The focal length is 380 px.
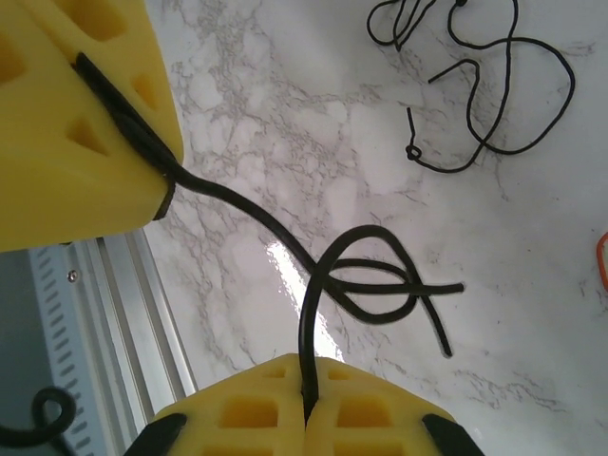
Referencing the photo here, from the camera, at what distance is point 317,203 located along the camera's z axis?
0.727ft

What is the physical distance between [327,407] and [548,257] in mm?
147

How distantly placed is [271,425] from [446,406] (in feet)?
0.439

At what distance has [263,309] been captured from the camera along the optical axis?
0.736ft

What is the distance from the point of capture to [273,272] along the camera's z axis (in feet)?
0.742

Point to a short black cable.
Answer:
(370,286)

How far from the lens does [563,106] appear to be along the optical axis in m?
0.174

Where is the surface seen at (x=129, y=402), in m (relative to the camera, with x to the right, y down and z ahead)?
(-0.120, 0.118, 0.255)

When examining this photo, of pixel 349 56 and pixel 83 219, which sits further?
pixel 349 56

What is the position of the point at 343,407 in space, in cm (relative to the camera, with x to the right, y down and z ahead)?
(0.7, 3.3, 7.0)

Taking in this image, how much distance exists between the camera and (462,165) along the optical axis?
190 mm

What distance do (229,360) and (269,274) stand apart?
58 millimetres

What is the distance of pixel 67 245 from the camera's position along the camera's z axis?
32.0 cm

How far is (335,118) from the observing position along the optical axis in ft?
0.745

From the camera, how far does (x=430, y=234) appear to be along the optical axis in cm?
19.1

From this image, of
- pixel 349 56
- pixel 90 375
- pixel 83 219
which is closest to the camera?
pixel 83 219

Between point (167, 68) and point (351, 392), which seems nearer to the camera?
point (351, 392)

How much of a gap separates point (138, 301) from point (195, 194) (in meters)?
0.088
